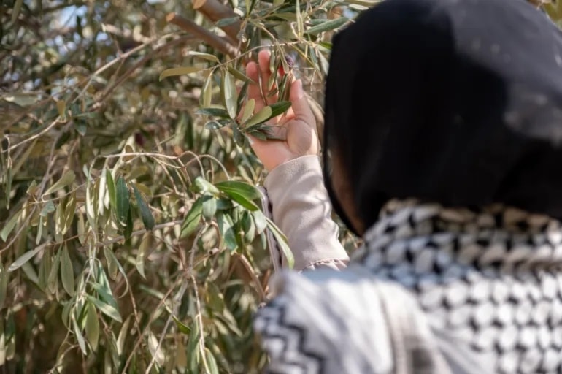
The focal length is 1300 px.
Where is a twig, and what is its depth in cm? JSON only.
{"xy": [141, 64], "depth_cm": 243.6}
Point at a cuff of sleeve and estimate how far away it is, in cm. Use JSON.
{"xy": [290, 173], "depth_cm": 167.9}
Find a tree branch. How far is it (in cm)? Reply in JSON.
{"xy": [203, 34], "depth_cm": 228.6}
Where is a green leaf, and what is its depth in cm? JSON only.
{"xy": [67, 272], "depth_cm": 194.1}
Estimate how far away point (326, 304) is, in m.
1.221
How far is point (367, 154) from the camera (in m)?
1.308
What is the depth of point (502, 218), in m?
1.271
